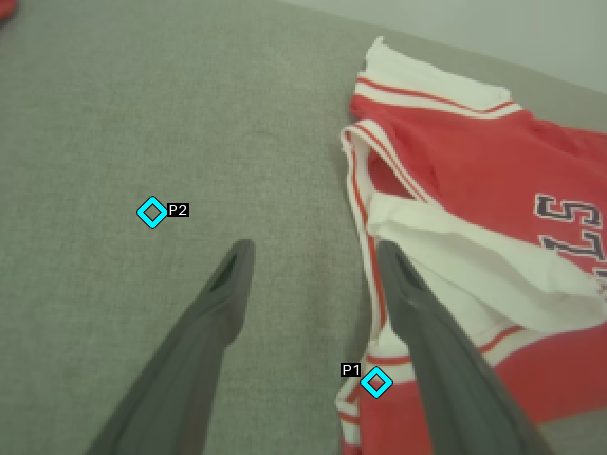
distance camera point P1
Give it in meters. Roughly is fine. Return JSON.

{"value_m": 0.12}

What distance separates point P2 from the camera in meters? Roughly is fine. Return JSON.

{"value_m": 0.15}

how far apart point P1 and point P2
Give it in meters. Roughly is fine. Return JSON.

{"value_m": 0.13}

